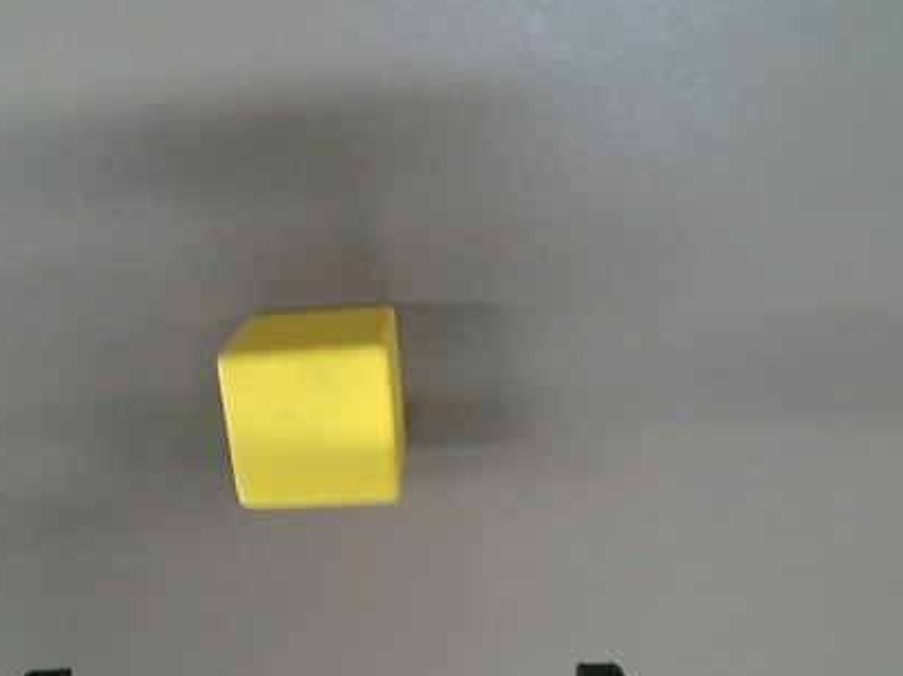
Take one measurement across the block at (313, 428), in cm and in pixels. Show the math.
Actual span ≈ 6.4 cm
Edges: (305, 311), (319, 507)
Apparent span = √((319 - 305)² + (507 - 311)²) = 196 px
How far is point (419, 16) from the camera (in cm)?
26.0
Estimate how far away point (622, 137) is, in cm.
26.7
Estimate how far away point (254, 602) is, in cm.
32.9
